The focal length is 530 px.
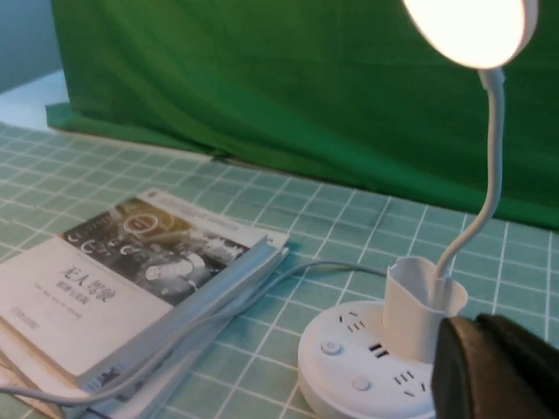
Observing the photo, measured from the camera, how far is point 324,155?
71.5 centimetres

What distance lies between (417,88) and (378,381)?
36.9 centimetres

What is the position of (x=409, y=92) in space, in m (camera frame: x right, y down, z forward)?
(0.157, -0.141, 0.642)

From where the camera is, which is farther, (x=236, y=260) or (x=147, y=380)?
(x=236, y=260)

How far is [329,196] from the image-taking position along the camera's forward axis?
2.273 ft

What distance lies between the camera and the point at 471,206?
650mm

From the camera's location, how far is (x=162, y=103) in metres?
0.82

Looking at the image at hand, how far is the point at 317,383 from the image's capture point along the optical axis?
41.6 centimetres

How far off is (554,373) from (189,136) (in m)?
0.76

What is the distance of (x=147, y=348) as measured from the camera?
45.0cm

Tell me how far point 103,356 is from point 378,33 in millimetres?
464

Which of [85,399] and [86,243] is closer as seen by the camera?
[85,399]

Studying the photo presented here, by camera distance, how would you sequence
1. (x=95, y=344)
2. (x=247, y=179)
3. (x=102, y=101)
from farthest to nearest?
(x=102, y=101)
(x=247, y=179)
(x=95, y=344)

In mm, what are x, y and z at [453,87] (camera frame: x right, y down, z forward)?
(200, -141, 613)

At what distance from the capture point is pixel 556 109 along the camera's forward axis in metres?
0.57

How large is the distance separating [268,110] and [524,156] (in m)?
0.34

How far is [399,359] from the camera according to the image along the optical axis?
426 mm

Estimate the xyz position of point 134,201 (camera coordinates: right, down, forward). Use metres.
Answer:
(-0.170, -0.009, 0.620)

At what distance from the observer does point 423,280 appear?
0.44 metres

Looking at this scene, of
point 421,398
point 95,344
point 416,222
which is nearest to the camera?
point 421,398

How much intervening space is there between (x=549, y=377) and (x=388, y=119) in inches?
23.88

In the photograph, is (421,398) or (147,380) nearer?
(421,398)

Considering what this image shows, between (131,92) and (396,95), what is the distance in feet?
1.38
